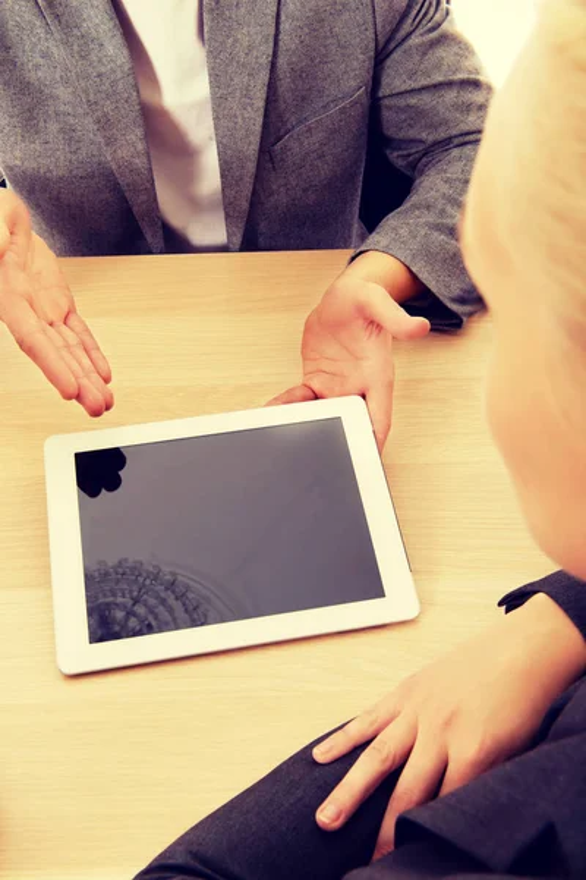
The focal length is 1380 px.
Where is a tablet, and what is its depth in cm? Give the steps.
Pixel: (221, 536)
Endpoints: (52, 559), (391, 509)
Span in pixels = sqrt((391 - 52)**2 + (559 - 509)**2) = 343 px
Physical span ~ 23.8 cm
Distance = focal length * physical span / span in pixels = 1380 * 23.8 / 343 = 95.8 cm
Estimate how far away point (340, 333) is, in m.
1.09
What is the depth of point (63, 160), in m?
1.21
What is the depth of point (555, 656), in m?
0.91
